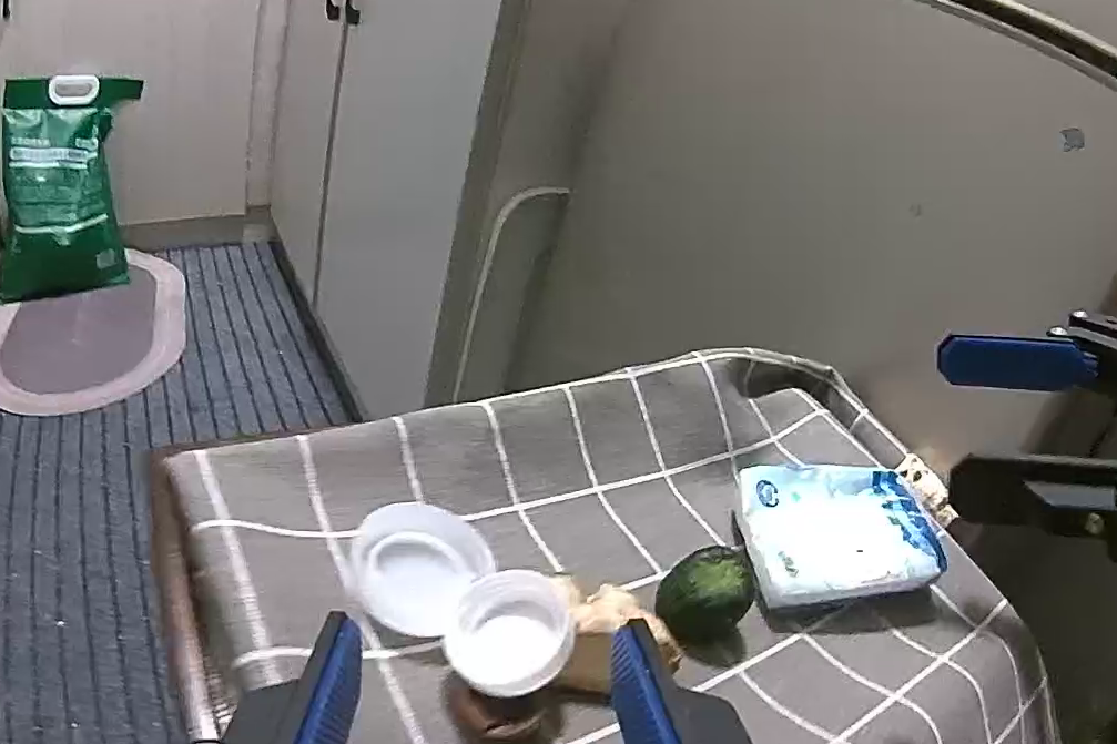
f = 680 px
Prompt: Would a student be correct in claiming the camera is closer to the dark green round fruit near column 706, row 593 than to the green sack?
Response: yes

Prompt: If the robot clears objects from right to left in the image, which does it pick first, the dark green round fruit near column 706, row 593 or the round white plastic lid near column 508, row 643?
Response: the dark green round fruit

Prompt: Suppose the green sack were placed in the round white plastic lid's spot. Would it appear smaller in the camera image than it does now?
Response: no

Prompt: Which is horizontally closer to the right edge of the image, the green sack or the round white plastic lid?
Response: the round white plastic lid

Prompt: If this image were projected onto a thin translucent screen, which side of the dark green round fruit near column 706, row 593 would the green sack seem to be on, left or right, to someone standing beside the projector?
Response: left

